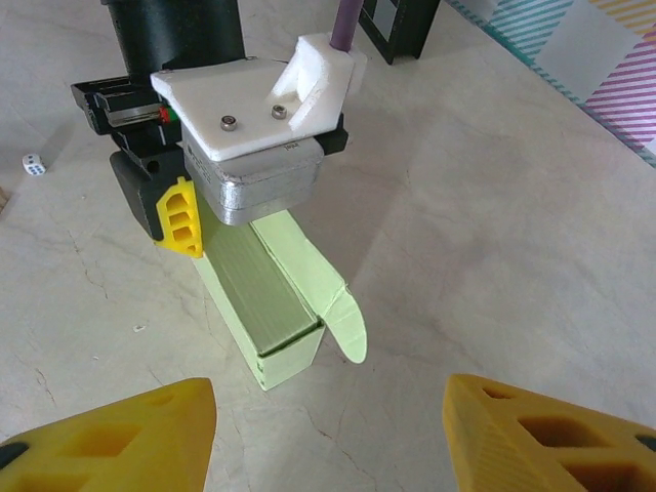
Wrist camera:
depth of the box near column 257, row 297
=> 225 mm.
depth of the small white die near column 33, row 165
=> 351 mm.
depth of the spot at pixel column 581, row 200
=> 418 mm.
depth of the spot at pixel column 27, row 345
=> 292 mm.
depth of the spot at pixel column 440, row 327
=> 335 mm.
